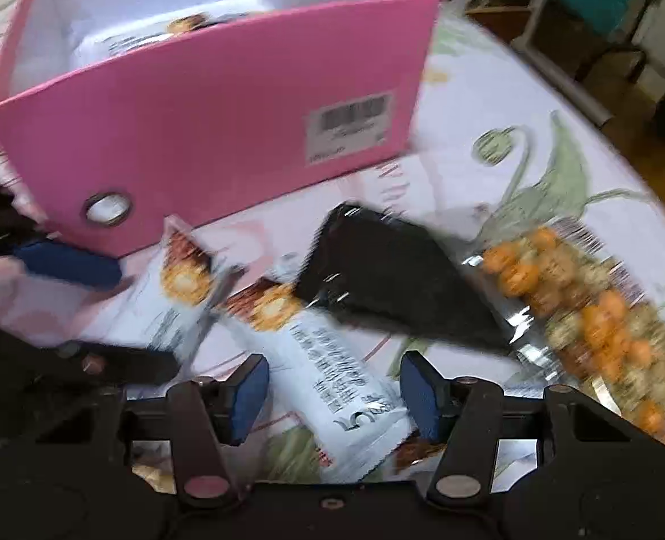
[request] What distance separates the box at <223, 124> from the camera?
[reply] 17.3 centimeters.
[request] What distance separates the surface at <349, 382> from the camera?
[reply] 15.7 centimeters.
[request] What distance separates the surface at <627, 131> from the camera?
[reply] 100.7 centimeters.
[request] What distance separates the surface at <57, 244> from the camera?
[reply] 15.5 centimeters.
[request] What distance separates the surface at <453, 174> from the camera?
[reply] 25.4 centimeters.
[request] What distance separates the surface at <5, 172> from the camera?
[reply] 24.2 centimeters.
